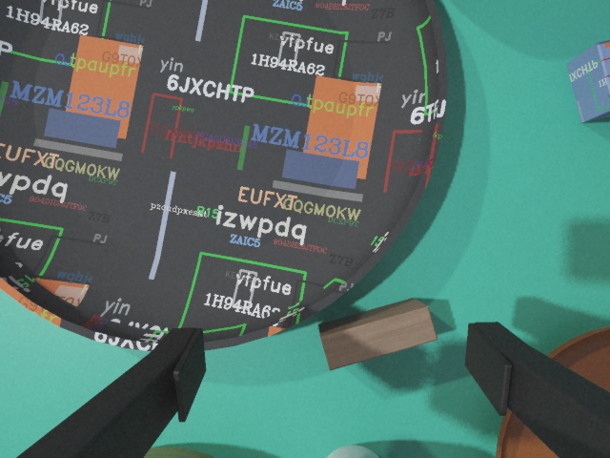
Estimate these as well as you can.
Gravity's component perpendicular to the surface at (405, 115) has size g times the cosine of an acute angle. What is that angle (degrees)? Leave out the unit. 31
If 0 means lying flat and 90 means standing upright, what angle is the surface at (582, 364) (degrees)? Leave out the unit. 0
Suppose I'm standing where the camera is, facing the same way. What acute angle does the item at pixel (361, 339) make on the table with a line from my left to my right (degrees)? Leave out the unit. 16
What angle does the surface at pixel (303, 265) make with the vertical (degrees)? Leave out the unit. 68
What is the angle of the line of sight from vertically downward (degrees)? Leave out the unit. 2
